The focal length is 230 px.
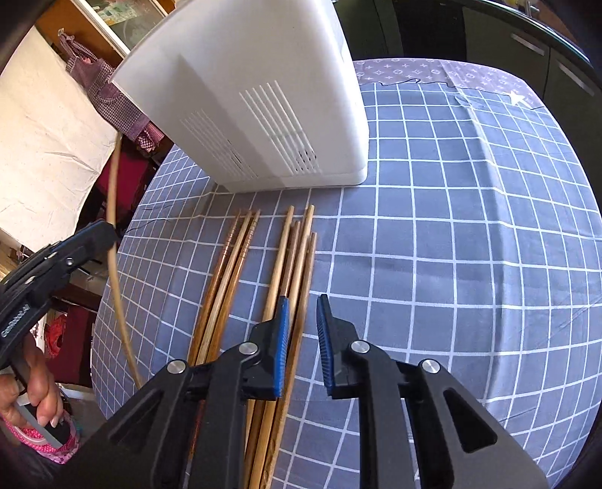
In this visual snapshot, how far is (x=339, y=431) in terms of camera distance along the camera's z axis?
0.335ft

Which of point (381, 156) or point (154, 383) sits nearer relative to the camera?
point (154, 383)

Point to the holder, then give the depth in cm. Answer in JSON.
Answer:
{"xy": [263, 102], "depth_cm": 10.5}

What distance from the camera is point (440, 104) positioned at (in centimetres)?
16.8

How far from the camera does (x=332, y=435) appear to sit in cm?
10.2

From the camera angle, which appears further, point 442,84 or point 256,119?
point 442,84

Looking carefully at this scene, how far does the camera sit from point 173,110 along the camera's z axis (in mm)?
114

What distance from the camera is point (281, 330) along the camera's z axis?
0.09 metres

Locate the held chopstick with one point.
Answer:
(113, 269)

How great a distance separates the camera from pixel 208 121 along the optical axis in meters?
0.12

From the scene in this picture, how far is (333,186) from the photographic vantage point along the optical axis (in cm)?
17.0

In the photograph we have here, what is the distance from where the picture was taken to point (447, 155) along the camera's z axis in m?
0.15

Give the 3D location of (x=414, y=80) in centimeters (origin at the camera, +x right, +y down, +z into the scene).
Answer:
(13.7, -20.0, 19.6)

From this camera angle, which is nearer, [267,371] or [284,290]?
[267,371]

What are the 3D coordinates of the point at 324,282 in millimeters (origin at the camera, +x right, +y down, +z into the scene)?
(16, 22, 145)

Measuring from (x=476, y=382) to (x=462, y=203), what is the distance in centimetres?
11.5

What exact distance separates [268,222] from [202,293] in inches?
3.20

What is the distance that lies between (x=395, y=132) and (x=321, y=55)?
0.12 meters
